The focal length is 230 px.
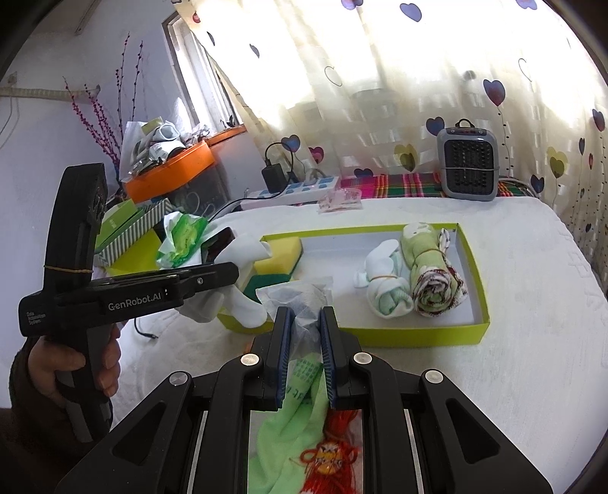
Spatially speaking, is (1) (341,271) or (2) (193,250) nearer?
(1) (341,271)

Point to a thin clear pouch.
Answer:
(300, 300)

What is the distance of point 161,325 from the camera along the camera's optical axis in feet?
1.012

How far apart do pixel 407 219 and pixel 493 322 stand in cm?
21.7

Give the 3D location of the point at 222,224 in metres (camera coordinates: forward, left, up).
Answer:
(0.523, 0.187, 0.070)

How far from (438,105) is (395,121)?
110 mm

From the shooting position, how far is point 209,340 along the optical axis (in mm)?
261

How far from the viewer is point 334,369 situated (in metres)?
0.070

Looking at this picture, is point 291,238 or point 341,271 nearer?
point 341,271

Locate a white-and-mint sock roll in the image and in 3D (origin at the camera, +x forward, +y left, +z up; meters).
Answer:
[384, 287], at (0.208, -0.077, -0.030)

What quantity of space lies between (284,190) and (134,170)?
0.403 meters

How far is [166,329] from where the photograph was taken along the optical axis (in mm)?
297

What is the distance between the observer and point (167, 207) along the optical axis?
493 millimetres

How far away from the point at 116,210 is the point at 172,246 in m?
0.175

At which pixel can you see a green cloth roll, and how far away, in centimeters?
(429,274), 17.8 centimeters

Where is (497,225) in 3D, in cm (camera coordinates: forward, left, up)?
(26.0, -29.5, 4.5)

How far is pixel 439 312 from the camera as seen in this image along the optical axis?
0.186m

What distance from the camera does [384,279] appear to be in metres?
0.213

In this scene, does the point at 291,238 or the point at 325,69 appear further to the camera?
the point at 325,69

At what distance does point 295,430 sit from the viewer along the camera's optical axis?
142mm
